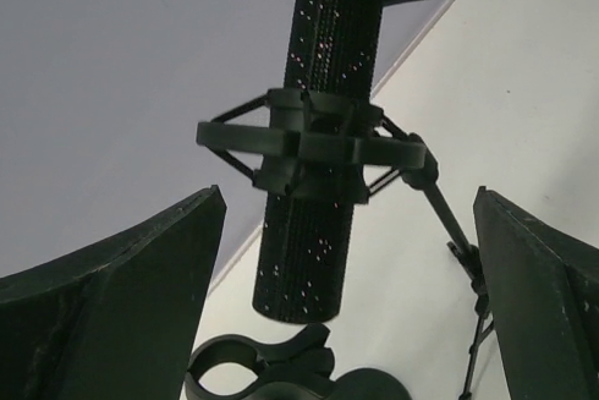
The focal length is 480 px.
(1) In the picture, does the black clip @ 293,370 sit to the left or to the right of the jaws of the gripper?
Solution: left
(2) In the wrist camera's frame, what's the left/right, up/down and forward/back translation from the black clip @ 293,370 to the tripod stand @ 356,146?
Solution: 1.8 inches to the right, 5.9 inches up, 5.5 inches back
(3) When the black glittery handle @ 331,54 is moved over to the black clip @ 293,370, does it end up farther from the camera or closer to it?
Solution: farther
(4) Down or up in the picture: which way must the tripod stand @ 356,146 go to end up at the black glittery handle @ 331,54?
Solution: up
